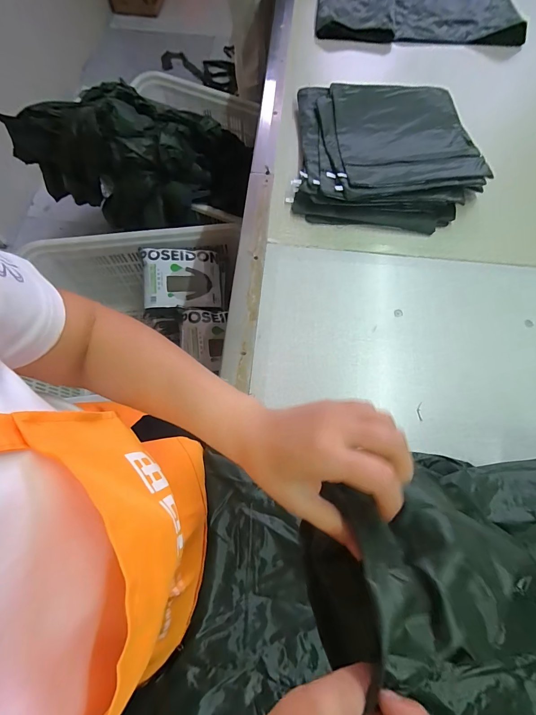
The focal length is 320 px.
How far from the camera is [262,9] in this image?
1.130 metres

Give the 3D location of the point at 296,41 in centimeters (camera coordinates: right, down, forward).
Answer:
(7.1, -77.6, 79.1)

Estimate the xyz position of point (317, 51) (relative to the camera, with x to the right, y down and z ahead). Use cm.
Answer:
(12.4, -76.4, 80.4)

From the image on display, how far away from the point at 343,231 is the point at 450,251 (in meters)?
0.201

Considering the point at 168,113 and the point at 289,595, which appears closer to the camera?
the point at 289,595

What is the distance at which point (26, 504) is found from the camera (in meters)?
0.162

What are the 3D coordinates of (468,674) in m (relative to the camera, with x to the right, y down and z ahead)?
(0.232, 0.367, 0.373)

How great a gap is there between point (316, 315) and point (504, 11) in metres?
1.034

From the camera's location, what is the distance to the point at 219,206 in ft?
3.658

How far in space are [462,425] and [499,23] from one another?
1.070 m

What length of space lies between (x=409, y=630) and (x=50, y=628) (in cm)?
19.3

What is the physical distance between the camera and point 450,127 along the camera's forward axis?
68.6cm

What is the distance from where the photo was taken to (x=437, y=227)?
0.608 metres

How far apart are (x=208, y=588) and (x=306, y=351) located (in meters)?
0.347

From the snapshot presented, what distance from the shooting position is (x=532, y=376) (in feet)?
1.701

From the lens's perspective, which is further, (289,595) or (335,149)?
(335,149)

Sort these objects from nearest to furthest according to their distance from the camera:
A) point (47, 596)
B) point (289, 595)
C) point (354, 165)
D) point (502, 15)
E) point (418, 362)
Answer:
point (47, 596)
point (289, 595)
point (418, 362)
point (354, 165)
point (502, 15)

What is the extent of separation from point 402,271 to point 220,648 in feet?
2.007

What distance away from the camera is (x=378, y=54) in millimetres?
832

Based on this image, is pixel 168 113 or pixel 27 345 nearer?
pixel 27 345

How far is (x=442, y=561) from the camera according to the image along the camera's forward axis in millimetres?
189

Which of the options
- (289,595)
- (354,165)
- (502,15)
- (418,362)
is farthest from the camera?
(502,15)

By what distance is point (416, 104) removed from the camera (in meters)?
0.703
